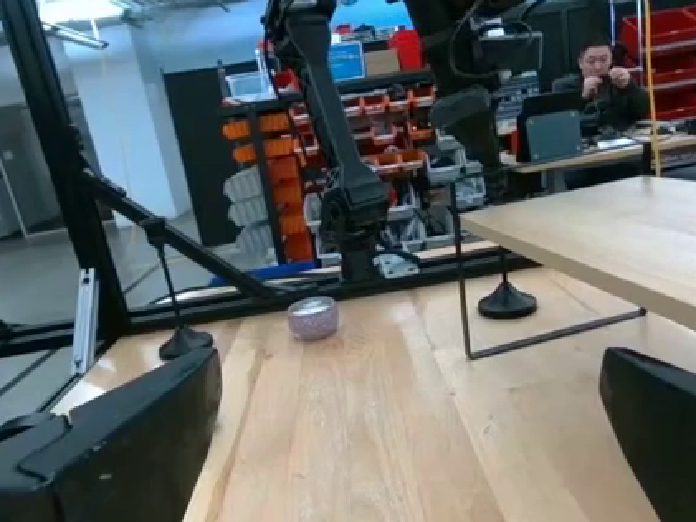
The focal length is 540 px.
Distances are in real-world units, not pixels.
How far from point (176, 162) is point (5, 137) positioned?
60.46 inches

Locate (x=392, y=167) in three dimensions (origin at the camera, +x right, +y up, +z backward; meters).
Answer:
(0.197, 0.408, -2.364)

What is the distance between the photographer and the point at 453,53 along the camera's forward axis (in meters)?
0.53

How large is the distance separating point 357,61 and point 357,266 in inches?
71.32

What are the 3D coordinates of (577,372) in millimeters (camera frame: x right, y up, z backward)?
(205, -100, -471)

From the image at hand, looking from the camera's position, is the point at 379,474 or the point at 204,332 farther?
the point at 204,332

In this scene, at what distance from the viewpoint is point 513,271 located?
762 millimetres

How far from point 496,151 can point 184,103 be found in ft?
14.73

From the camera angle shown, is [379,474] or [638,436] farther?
[379,474]

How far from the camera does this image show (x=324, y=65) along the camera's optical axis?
72.8 cm

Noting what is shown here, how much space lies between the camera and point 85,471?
0.06m

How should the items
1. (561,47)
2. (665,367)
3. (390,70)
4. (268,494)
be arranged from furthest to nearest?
1. (561,47)
2. (390,70)
3. (268,494)
4. (665,367)

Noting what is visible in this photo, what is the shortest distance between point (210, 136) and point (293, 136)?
2.11 metres

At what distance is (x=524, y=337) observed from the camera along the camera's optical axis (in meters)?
0.55

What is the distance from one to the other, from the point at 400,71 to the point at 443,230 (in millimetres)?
720

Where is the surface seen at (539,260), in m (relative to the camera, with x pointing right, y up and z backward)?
(0.129, 0.000, -0.358)

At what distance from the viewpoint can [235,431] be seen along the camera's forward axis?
474mm

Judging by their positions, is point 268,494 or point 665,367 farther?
point 268,494

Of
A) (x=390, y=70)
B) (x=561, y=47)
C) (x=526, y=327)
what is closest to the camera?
(x=526, y=327)

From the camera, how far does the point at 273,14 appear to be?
2.314 feet

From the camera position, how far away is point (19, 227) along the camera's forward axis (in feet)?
17.07

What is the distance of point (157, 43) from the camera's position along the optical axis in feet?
16.58

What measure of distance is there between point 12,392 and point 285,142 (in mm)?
1961
